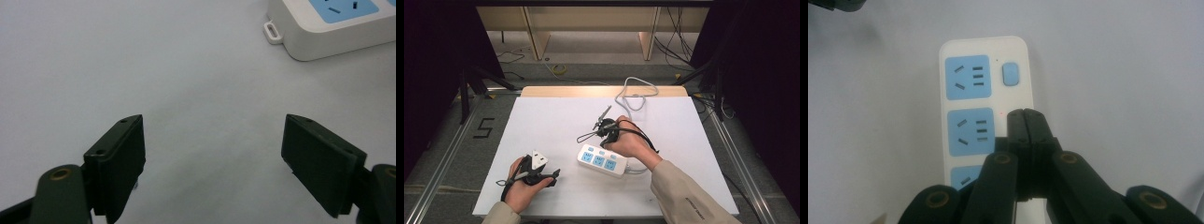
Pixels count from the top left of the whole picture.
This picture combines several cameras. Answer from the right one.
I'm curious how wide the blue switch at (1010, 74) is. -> 1.2 cm
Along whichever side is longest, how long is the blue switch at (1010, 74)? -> 1.8 cm
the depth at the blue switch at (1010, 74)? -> 15.8 cm
